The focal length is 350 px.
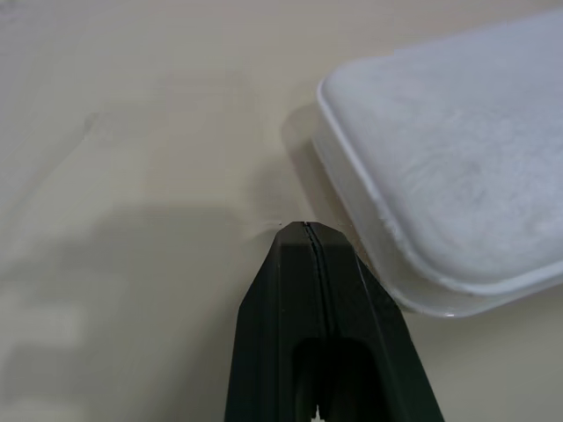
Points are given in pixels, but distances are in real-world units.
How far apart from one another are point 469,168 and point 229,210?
7.1 cm

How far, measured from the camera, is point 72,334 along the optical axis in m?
0.097

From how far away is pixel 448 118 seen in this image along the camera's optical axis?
9.3 cm

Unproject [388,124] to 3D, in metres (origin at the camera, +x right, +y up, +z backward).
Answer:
(0.029, 0.024, -0.093)

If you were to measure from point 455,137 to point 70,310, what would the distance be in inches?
4.64

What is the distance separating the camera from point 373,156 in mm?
89

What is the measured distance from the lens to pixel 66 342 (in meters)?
0.096

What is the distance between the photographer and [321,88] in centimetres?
11.2

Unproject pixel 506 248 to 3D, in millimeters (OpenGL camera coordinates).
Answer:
(47, -8, -73)

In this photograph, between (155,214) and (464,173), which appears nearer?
(464,173)

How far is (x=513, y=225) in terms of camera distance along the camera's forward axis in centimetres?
7.5

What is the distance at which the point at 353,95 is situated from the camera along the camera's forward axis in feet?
0.336

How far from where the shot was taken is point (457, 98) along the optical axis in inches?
3.81

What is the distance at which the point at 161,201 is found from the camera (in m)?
0.118

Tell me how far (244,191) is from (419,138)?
5.7 centimetres

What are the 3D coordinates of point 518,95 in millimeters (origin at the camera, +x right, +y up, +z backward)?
(66, 33, -96)

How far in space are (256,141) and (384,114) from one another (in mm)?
51

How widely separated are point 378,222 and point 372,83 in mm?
43

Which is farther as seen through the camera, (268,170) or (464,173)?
(268,170)

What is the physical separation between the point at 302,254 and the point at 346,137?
0.043 metres
